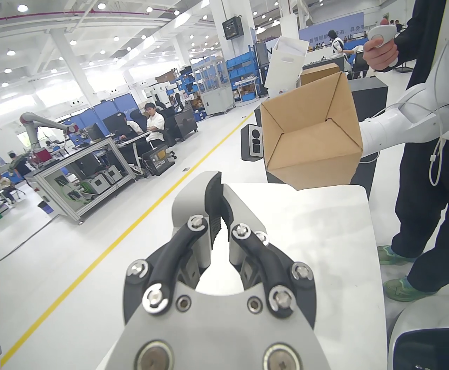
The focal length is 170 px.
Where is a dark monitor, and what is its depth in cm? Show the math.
Position in the image: (116, 123)
Endpoints: (112, 115), (122, 134)
Apparent size = √((122 − 112)² + (134 − 115)²) = 21 px
Real size ≈ 34.1 cm
Depth = focal length × real size / apparent size = 170 × 34.1 / 21 = 276.0 cm
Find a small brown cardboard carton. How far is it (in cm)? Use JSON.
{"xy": [312, 138], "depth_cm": 15.8}
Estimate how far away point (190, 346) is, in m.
0.047
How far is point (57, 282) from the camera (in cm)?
164.6
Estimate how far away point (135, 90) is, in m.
6.037
